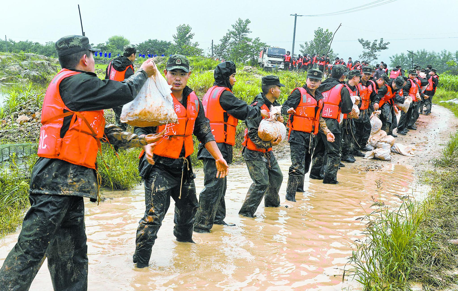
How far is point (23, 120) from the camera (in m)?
8.602
